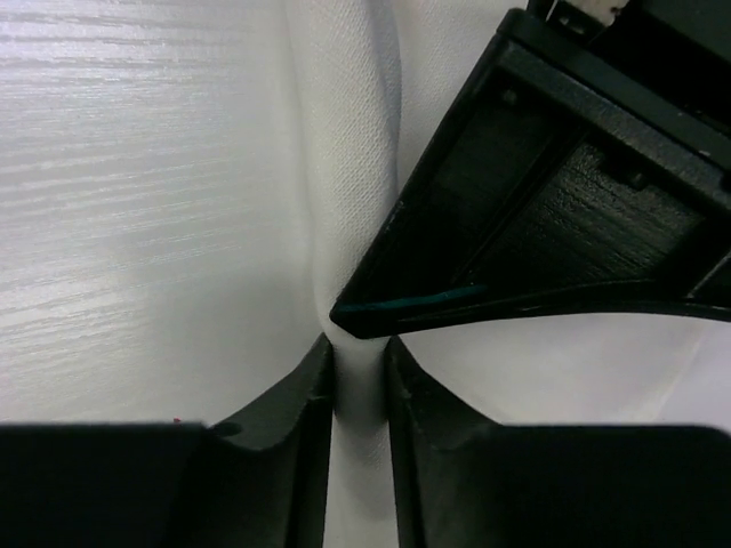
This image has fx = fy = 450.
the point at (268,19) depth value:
128 millimetres.
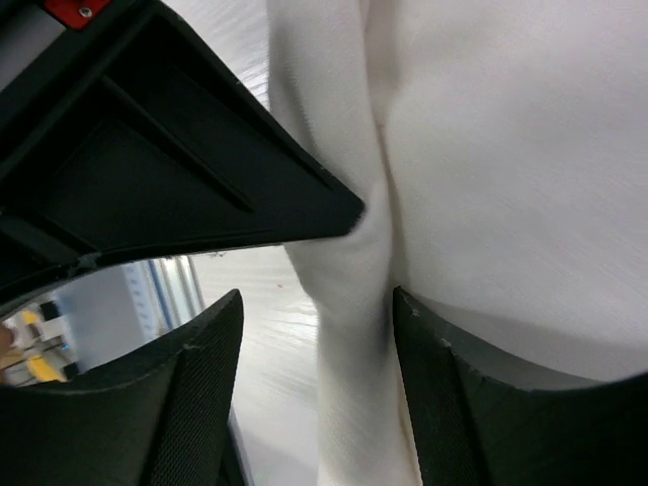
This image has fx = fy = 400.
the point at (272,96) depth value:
142 millimetres.
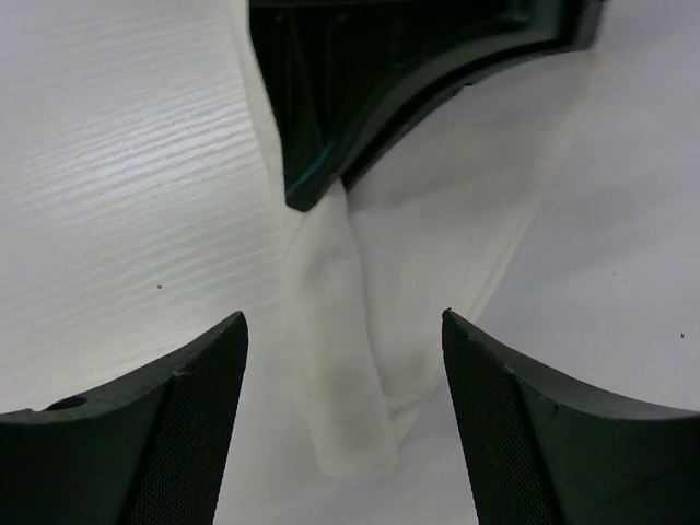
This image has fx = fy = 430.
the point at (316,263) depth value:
211 millimetres.
